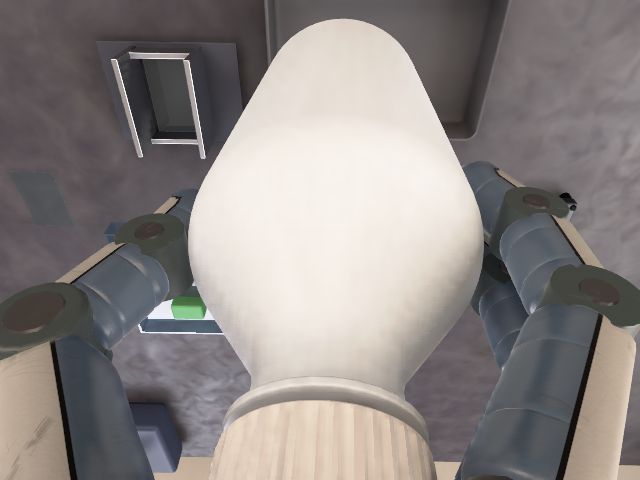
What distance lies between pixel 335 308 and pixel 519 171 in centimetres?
42.7

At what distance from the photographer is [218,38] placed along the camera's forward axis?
1.183ft

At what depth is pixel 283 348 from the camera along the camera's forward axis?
6.7 cm

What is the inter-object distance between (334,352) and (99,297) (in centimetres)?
4.9

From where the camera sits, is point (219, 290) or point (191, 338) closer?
point (219, 290)

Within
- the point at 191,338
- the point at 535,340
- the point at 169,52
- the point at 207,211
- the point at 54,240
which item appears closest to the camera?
the point at 535,340

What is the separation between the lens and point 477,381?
66.5cm

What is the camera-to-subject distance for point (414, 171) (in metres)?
0.078

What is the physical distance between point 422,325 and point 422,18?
341 millimetres

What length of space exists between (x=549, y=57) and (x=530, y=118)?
0.180 feet

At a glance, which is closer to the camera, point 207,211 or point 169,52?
point 207,211

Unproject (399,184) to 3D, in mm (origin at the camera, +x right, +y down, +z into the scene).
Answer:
(14, -10, 76)

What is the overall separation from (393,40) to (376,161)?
0.112 m

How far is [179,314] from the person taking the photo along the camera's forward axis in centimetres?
54.3

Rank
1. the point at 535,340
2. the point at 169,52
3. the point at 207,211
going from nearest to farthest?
the point at 535,340 < the point at 207,211 < the point at 169,52

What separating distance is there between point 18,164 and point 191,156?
0.597ft

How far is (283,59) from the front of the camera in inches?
5.52

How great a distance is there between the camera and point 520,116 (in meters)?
0.399

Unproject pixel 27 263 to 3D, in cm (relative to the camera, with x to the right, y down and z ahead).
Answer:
(-36.2, 2.9, 52.3)

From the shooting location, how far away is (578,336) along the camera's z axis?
0.062 m

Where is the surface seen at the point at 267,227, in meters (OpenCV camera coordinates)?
(-0.009, -0.002, 0.075)

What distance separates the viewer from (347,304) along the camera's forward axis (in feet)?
0.224
